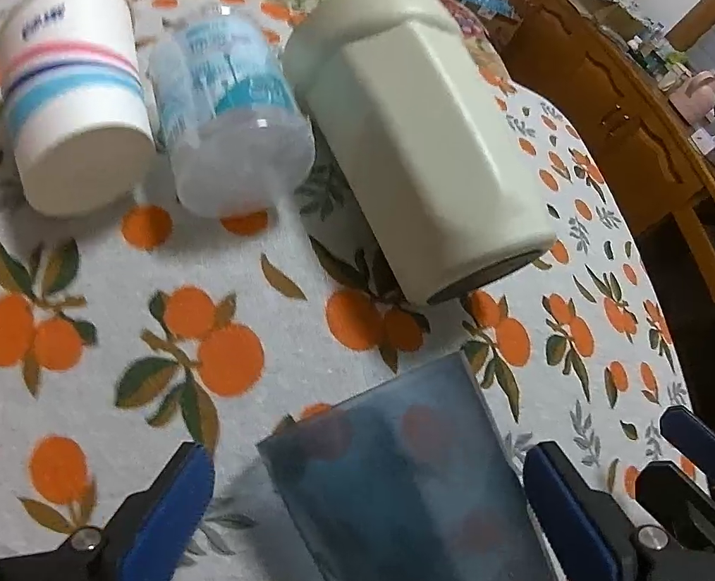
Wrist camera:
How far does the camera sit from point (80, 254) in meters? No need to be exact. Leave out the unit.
0.14
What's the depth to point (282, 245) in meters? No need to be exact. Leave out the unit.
0.18
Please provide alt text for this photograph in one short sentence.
Several cups and similar containers lie on a tablecloth printed with orange fruit and leaves, in front of a gripper.
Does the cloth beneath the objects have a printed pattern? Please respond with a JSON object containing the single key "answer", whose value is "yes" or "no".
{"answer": "yes"}
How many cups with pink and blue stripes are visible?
One cup
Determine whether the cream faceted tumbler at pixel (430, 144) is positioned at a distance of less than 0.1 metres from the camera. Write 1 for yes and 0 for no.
0
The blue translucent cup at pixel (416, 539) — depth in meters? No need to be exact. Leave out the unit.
0.09
